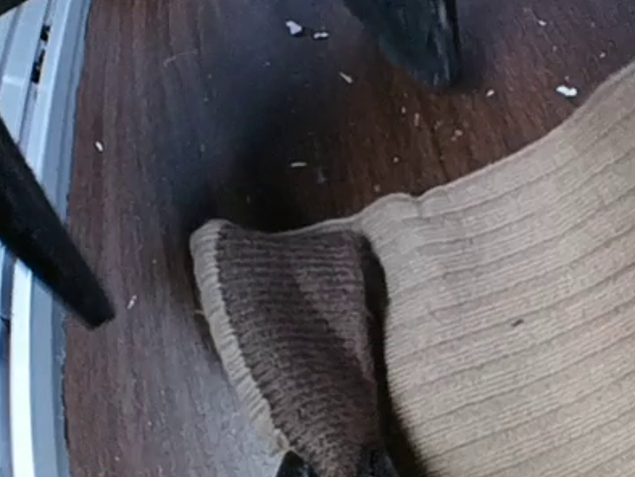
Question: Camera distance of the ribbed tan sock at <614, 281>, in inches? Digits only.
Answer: 4

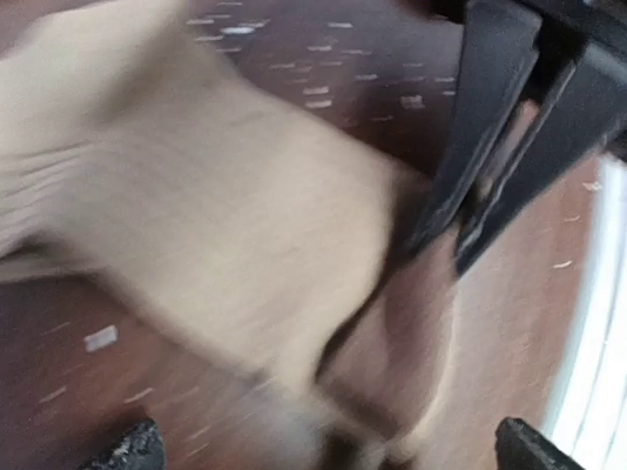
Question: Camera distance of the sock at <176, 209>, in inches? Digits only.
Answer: 5

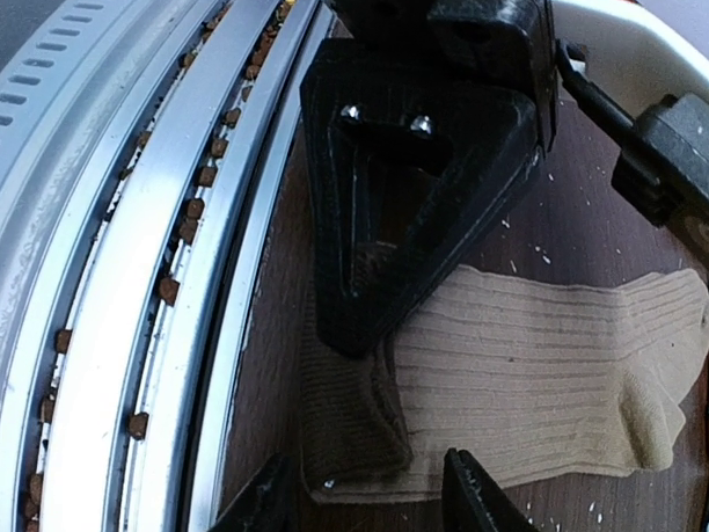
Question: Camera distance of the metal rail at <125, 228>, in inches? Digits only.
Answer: 4

